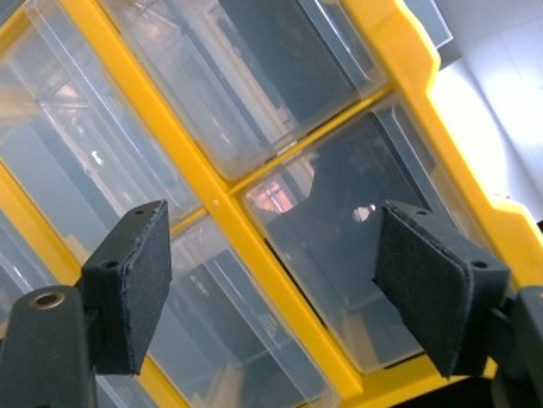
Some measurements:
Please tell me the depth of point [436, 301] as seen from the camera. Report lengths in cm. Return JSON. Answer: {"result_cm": 8.2}
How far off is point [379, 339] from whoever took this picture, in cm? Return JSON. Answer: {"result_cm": 18.7}
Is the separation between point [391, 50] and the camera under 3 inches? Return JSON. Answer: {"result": false}
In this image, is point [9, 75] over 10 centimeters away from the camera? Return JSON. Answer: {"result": true}
